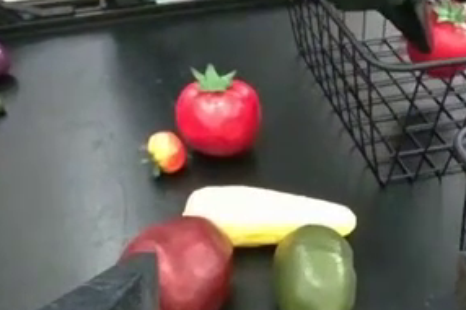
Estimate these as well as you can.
- From the camera's viewpoint, on which side of the red tomato seen at column 219, row 105 is the avocado not located: right or left?
- left
- Is the list [the avocado, the red tomato seen at column 219, row 105] already sorted by image x from smallest to largest, with x growing rightward?
- no
- If the picture loses rows of pixels from its top, does the avocado outlast the red tomato seen at column 219, row 105?
- yes
- Pushing a blind up over this picture from the bottom, which disappears first: the avocado or the red tomato seen at column 219, row 105?
- the avocado
